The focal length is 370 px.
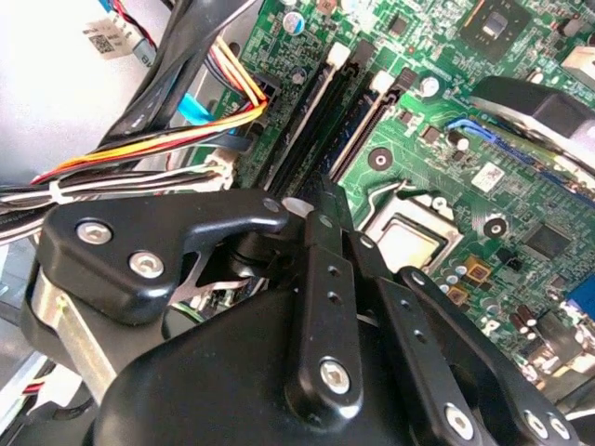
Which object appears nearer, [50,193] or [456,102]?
[50,193]

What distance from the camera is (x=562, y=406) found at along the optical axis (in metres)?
0.18

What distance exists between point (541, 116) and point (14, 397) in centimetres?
19.8

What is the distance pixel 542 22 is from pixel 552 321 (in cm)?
16.5

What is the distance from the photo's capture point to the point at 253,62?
160 millimetres

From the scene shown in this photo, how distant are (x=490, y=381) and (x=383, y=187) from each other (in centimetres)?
10.9

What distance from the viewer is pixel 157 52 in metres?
0.11

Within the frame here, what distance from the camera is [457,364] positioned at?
0.10m

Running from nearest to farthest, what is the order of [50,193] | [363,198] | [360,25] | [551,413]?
[551,413] → [50,193] → [360,25] → [363,198]

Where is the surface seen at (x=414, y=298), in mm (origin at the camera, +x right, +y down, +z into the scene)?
(32, 21, 100)

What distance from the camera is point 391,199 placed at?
7.28 inches

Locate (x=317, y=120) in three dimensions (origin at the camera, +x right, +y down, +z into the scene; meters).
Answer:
(0.009, -0.044, 0.164)

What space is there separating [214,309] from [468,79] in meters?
0.17

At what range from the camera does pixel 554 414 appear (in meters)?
0.09

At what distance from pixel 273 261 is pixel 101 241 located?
54mm

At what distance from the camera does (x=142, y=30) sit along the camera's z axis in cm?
12.4

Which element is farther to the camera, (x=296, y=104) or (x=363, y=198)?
(x=363, y=198)

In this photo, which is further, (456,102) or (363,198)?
(363,198)

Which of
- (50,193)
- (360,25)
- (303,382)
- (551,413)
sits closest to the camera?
(303,382)

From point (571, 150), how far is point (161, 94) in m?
0.13

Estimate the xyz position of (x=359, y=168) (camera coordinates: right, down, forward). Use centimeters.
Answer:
(3.1, -2.5, 18.2)

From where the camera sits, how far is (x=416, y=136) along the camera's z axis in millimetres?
174

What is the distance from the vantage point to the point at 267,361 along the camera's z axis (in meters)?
0.07
